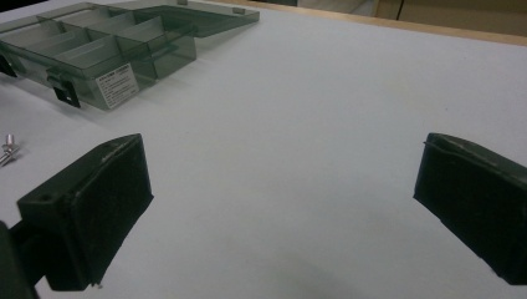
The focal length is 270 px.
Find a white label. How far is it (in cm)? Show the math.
Location: (116, 82)
Edge pixels: (101, 94), (134, 78)
Size in the image = sqrt((134 - 101)^2 + (94 - 78)^2) = 37 px
Actual size ≈ 3.2 cm
Distance = focal length * actual size / size in the image = 270 * 3.2 / 37 = 23.4 cm
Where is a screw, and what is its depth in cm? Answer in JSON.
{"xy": [14, 147], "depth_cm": 20.9}
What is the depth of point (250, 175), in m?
0.182
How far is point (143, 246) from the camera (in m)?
0.147
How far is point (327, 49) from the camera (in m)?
0.326
